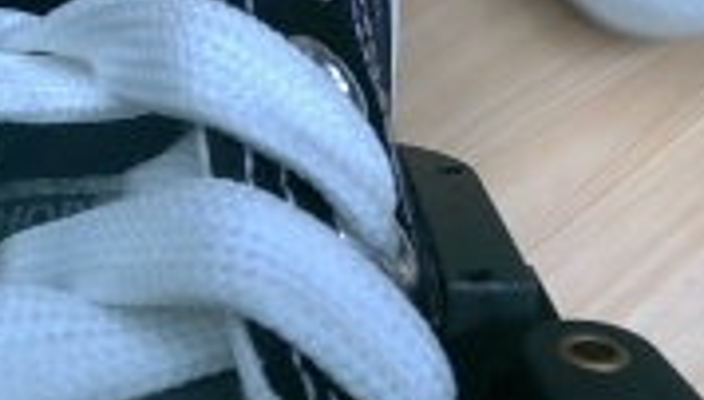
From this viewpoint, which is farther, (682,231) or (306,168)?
(682,231)

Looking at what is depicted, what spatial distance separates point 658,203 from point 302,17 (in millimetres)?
168

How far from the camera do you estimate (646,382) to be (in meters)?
0.075

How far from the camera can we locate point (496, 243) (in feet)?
0.308

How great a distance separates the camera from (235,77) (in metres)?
0.079

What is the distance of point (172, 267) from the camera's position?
0.074 metres

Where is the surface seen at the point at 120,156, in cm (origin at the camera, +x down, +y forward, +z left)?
(-0.4, 8.9, 2.4)

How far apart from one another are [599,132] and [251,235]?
177mm

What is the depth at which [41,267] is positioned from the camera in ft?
0.263

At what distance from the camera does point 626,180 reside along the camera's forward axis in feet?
0.760

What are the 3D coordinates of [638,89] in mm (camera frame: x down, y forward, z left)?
(-30, 238, -77)

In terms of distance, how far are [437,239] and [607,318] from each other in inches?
5.59

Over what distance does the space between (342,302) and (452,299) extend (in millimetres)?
16

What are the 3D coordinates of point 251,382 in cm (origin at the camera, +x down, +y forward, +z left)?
(1.5, 7.1, 0.9)

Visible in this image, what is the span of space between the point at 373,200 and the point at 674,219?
0.169 metres

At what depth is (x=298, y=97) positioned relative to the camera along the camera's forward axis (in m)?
0.081

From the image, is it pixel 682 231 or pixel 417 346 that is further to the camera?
pixel 682 231

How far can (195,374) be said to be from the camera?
0.249ft

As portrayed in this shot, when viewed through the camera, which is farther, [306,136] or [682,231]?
[682,231]

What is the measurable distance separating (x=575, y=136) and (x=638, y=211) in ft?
0.085

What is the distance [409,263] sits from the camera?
0.303 ft
